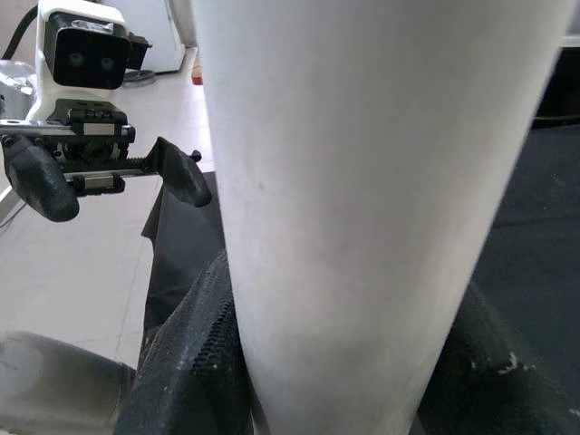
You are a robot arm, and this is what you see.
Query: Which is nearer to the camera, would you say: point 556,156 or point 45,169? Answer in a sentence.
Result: In this photo, of point 556,156 and point 45,169, the one closer to the camera is point 45,169.
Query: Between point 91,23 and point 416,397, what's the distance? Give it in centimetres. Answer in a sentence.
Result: The actual distance between point 91,23 and point 416,397 is close to 26.9 cm.
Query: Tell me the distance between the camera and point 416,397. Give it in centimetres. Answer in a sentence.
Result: In camera coordinates, point 416,397 has a depth of 6.5 cm.
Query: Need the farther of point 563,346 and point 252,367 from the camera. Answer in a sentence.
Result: Of point 563,346 and point 252,367, the more distant from the viewpoint is point 563,346.
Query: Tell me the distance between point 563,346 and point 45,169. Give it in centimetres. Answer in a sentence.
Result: Measured in 3D, the distance from point 563,346 to point 45,169 is 32.0 cm.
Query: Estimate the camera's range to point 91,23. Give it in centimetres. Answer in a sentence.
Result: The camera's distance to point 91,23 comes out to 22.8 cm.
